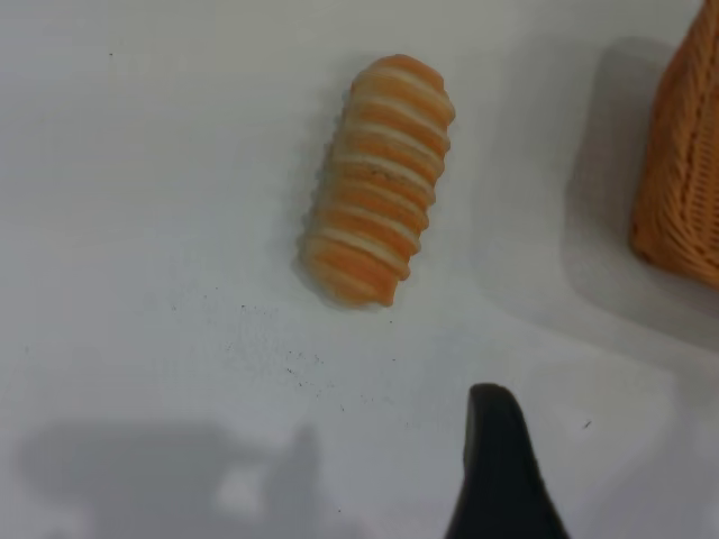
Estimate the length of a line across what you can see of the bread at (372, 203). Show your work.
Physical span ≈ 13.3 cm
Edges: (343, 303), (415, 58)
Span in pixels = √((415 − 343)² + (303 − 58)²) = 255 px
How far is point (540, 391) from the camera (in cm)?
34.6
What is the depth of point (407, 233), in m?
0.327
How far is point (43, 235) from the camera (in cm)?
32.9
